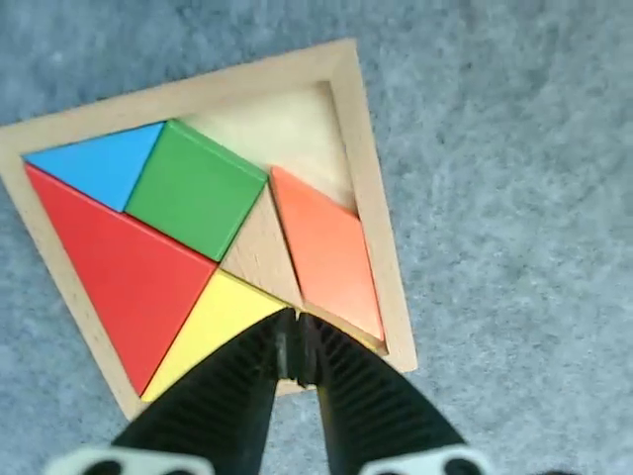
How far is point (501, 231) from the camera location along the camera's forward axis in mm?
160

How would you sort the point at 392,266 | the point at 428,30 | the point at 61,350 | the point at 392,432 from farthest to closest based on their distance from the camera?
the point at 61,350
the point at 392,266
the point at 428,30
the point at 392,432

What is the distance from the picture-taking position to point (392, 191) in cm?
15.5

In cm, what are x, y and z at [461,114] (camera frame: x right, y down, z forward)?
(4.4, -4.0, 14.6)

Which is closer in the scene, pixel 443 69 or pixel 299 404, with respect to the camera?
pixel 443 69

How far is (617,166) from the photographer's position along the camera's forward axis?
151 mm

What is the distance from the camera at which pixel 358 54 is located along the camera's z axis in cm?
13.9

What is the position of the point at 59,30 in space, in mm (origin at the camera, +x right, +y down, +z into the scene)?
(-82, -64, 137)

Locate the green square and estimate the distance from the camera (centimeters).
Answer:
(194, 190), 14.5 centimeters

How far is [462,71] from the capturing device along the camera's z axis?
5.56 inches

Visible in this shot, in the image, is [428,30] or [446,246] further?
[446,246]

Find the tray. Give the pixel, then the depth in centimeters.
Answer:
(373, 202), 14.9 centimeters

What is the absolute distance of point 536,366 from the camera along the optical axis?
0.181 meters

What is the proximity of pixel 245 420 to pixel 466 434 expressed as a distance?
0.141m

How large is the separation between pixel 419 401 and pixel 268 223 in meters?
0.081

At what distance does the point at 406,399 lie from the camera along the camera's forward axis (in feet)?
0.300

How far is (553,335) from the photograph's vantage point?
6.91 inches

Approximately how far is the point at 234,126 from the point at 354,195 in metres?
0.045

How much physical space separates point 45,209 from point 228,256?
0.062 metres
